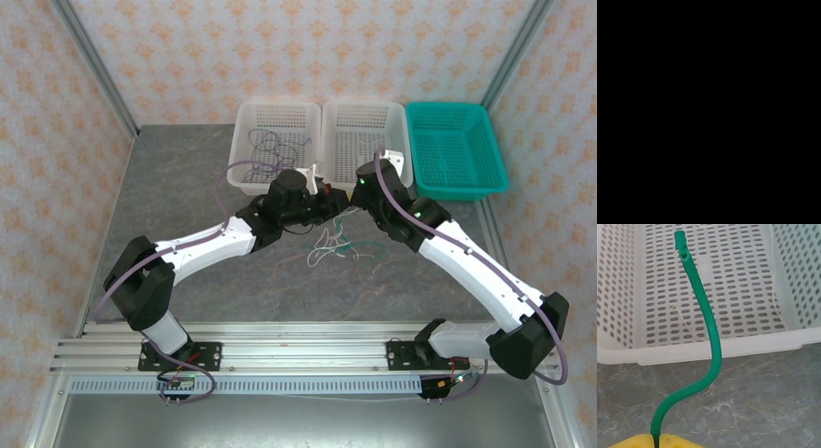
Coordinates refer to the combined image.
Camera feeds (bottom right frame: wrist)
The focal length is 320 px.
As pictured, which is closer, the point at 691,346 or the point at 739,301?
the point at 691,346

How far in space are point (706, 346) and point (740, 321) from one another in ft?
0.435

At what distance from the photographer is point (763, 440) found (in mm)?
342

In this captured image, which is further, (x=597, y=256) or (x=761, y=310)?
(x=761, y=310)

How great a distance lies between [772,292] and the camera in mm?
417

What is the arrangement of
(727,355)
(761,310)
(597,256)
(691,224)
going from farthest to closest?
1. (691,224)
2. (761,310)
3. (597,256)
4. (727,355)

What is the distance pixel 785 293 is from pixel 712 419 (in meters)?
0.180

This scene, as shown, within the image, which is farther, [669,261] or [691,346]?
[669,261]

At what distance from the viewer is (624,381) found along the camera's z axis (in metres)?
0.380

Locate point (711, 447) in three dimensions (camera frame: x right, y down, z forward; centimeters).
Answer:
(0.1, 11.9, 34.1)

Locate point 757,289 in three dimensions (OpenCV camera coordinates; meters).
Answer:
(0.062, -0.061, 0.425)

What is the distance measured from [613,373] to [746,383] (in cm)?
16.2

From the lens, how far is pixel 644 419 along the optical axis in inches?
14.08

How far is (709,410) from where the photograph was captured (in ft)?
1.178

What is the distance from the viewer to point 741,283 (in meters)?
0.427

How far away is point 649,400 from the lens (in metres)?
0.368

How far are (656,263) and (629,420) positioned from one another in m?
0.227

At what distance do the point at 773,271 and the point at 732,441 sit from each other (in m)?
0.226

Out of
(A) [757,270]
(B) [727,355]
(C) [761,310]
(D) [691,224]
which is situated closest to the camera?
(B) [727,355]

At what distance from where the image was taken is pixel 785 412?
35.5 cm

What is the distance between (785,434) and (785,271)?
0.201 metres

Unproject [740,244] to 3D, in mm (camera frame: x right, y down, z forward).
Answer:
(44, -130, 458)

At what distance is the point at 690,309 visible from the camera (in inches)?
16.27
